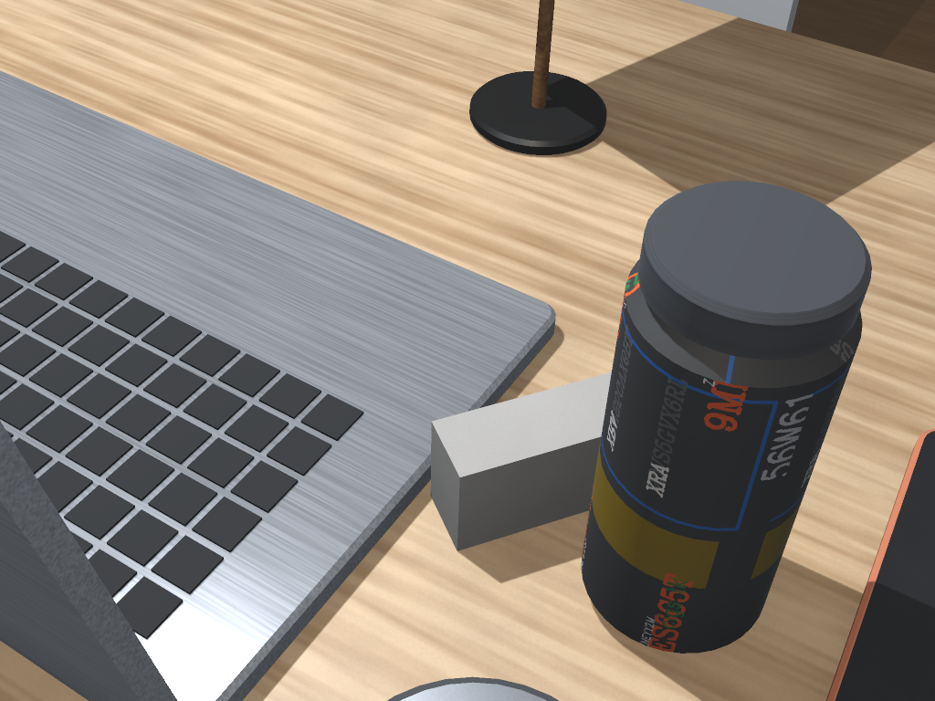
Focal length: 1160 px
Prompt: Distance of the block seen at x=518, y=462 from the lens?
Response: About 36.9 centimeters

Prompt: Depth reading at the surface at x=590, y=9?
Response: About 66.5 centimeters

Prompt: How far into the scene is the jar seen at x=718, y=407, counting from the camera?
Response: About 28.3 centimeters

Prompt: Distance, the jar seen at x=718, y=407 to the block seen at x=518, y=462?
Response: About 10.0 centimeters

